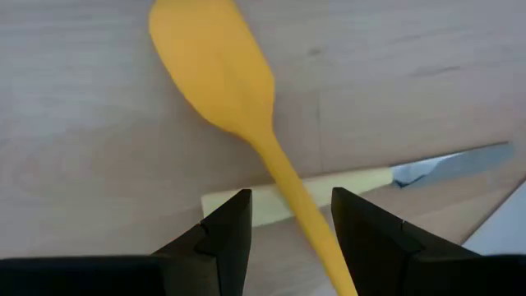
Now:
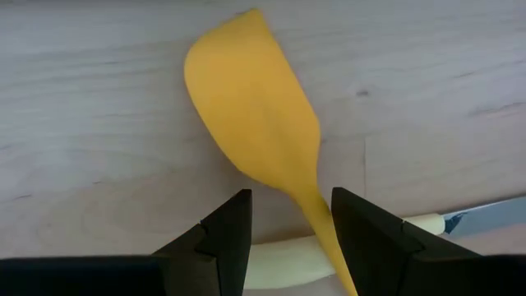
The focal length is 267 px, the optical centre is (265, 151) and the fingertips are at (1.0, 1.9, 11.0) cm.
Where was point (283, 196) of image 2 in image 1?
[244, 145]
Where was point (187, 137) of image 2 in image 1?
[153, 89]
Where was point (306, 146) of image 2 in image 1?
[263, 101]
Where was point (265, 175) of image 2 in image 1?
[228, 125]
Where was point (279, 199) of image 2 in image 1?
[239, 147]
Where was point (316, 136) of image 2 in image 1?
[272, 93]
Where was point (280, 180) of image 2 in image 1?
[241, 130]
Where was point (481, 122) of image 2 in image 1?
[425, 83]
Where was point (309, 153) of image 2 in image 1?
[265, 106]
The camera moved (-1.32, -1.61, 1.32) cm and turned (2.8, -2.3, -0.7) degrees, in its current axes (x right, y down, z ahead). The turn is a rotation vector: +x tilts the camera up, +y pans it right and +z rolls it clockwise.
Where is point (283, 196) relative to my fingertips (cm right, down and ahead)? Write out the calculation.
Same point in image 1: (244, 145)
Lens distortion: small
With the camera's turn undone = (244, 145) rotated by (-2.8, 2.3, 0.7) degrees = (255, 158)
Shift in y = 158 - 196 = -38 px
Pixels from centre = 158 - 151 = 7 px
Depth = (focal length * move down - pixels from centre * move ahead) / shift = (267 * (-1.61) - 7 * 1.32) / (-38) = (-429.87 - 9.24) / (-38) = -439.11 / (-38) = 11.6 cm
Right of the camera = (x - centre x) * depth / focal length = (283 - 265) * 11.6 / 267 = 0.8 cm
Down from the camera = (y - centre y) * depth / focal length = (196 - 151) * 11.6 / 267 = 2.0 cm
From the fingertips = (right, down, depth) - fingertips = (0.8, 2.0, 11.6) - (1.0, 1.9, 11.0) = (-0.2, 0.1, 0.6) cm
Would closing now pinch that exact spot? maybe
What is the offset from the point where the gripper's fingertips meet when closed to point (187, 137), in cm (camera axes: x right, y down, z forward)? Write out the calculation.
Same point in image 1: (153, 89)
Lens distortion: small
With the camera's turn undone = (153, 89) rotated by (-2.8, 2.3, 0.7) degrees = (167, 102)
Shift in y = 102 - 137 = -35 px
Pixels from centre = 102 - 151 = -49 px
Depth = (focal length * move down - pixels from centre * move ahead) / shift = (267 * (-1.61) - (-49) * 1.32) / (-35) = (-429.87 - (-64.68)) / (-35) = -365.19 / (-35) = 10.4 cm
Right of the camera = (x - centre x) * depth / focal length = (187 - 265) * 10.4 / 267 = -3.0 cm
Down from the camera = (y - centre y) * depth / focal length = (137 - 151) * 10.4 / 267 = -0.5 cm
From the fingertips = (right, down, depth) - fingertips = (-3.0, -0.5, 10.4) - (1.0, 1.9, 11.0) = (-4.0, -2.4, -0.6) cm
Would closing now pinch that exact spot? no
